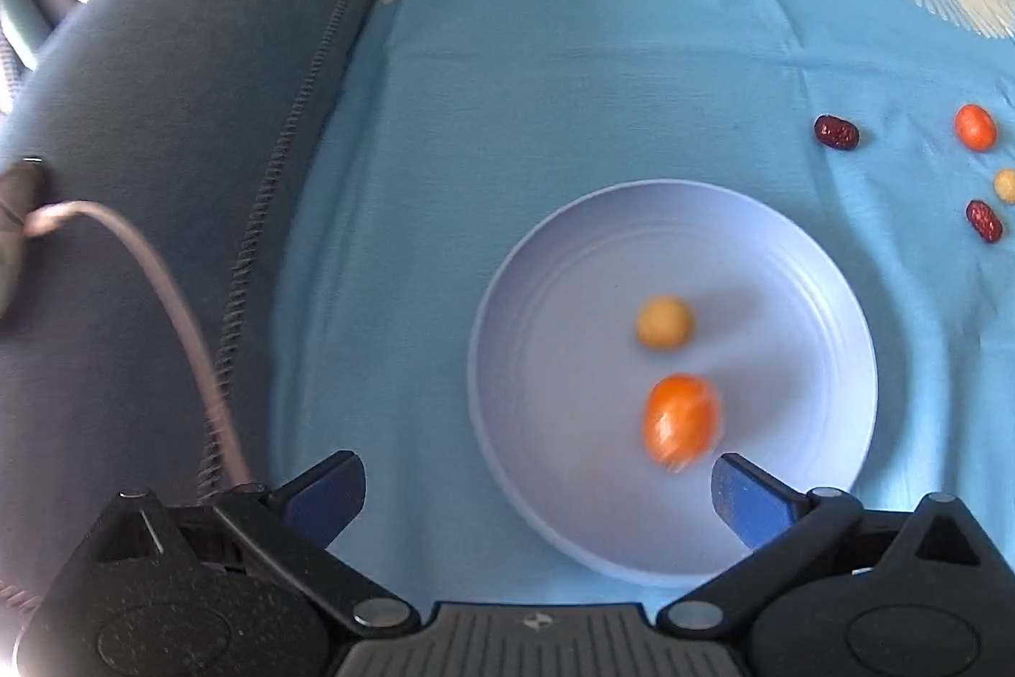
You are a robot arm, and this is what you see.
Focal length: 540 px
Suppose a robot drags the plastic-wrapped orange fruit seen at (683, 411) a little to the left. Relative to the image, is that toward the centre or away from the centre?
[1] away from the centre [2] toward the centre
2
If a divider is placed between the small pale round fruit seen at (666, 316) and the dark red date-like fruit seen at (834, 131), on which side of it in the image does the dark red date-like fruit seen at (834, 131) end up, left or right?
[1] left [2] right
2
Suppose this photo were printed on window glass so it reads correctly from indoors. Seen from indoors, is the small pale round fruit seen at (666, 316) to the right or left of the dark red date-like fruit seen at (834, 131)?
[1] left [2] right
1
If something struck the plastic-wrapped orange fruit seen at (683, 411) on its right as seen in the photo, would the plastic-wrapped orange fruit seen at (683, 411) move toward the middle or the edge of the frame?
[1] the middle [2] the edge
1
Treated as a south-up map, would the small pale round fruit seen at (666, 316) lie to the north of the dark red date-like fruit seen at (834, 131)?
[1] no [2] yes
2
